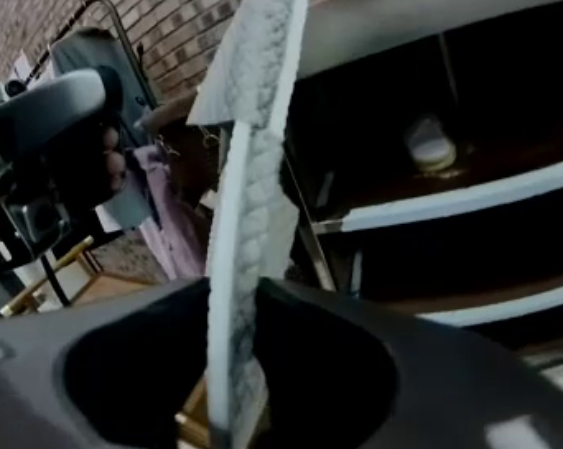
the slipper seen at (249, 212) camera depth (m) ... 0.096
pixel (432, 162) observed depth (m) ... 0.408
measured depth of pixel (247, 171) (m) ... 0.094
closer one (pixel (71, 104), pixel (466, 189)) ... pixel (71, 104)
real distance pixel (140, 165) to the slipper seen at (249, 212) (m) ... 0.630
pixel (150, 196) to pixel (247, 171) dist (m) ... 0.638
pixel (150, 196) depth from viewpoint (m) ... 0.628
